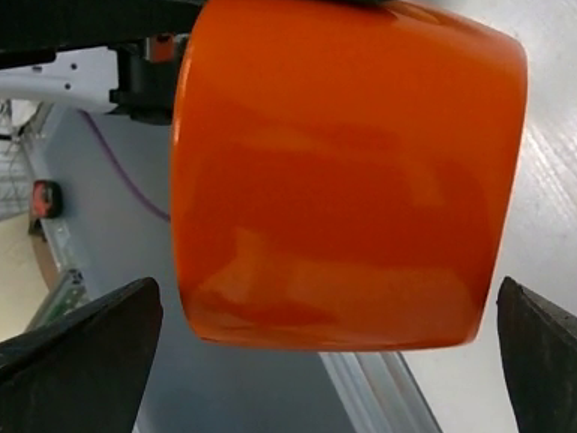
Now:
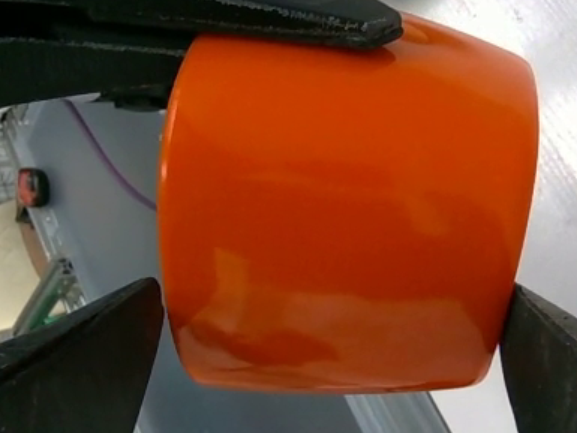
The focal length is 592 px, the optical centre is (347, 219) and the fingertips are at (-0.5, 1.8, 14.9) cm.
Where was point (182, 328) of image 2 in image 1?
[191, 292]
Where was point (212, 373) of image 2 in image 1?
[219, 331]
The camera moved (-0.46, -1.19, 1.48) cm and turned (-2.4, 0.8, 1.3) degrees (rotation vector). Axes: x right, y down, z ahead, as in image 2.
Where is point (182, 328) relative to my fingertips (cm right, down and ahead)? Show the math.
Match in image 1: (191, 292)
Lens distortion: small
Corrected for the turn = (191, 292) rotated by (2.4, -0.8, -1.3) degrees = (184, 271)
Parallax in y = 271 - 328 = -57 px
Pixels from centre = 271 - 219 = 52 px
Depth = (focal length × move down - pixels from centre × move ahead) / parallax = (592 × (-1.19) - 52 × 1.48) / (-57) = (-704.48 - 76.96) / (-57) = -781.44 / (-57) = 13.7 cm
Right of the camera = (x - centre x) × depth / focal length = (182 - 347) × 13.7 / 592 = -3.8 cm
Down from the camera = (y - centre y) × depth / focal length = (328 - 219) × 13.7 / 592 = 2.5 cm
Offset = (right, down, depth) - fingertips = (-3.8, 2.5, 13.7) - (-0.5, 1.8, 14.9) = (-3.3, 0.7, -1.2) cm
Would the fingertips close on that exact spot? maybe
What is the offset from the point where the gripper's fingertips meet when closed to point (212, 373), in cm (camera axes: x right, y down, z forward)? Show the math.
Match in image 1: (219, 331)
Lens distortion: small
Corrected for the turn = (219, 331) rotated by (2.4, -0.8, -1.3) degrees = (214, 309)
Parallax in y = 309 - 373 = -64 px
Pixels from centre = 309 - 219 = 90 px
Depth = (focal length × move down - pixels from centre × move ahead) / parallax = (592 × (-1.19) - 90 × 1.48) / (-64) = (-704.48 - 133.2) / (-64) = -837.68 / (-64) = 13.1 cm
Right of the camera = (x - centre x) × depth / focal length = (212 - 347) × 13.1 / 592 = -3.0 cm
Down from the camera = (y - centre y) × depth / focal length = (373 - 219) × 13.1 / 592 = 3.4 cm
Offset = (right, down, depth) - fingertips = (-3.0, 3.4, 13.1) - (-0.5, 1.8, 14.9) = (-2.5, 1.6, -1.8) cm
Would the fingertips close on that exact spot? maybe
